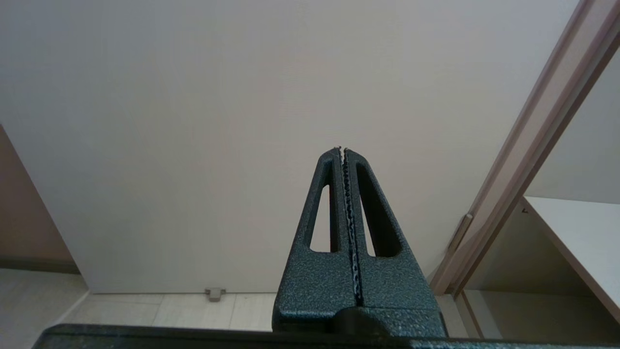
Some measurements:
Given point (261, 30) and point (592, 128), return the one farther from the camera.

Point (592, 128).

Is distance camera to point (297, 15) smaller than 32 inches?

Yes.

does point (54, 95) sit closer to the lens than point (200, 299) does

Yes.

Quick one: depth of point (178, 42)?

18.1 inches.

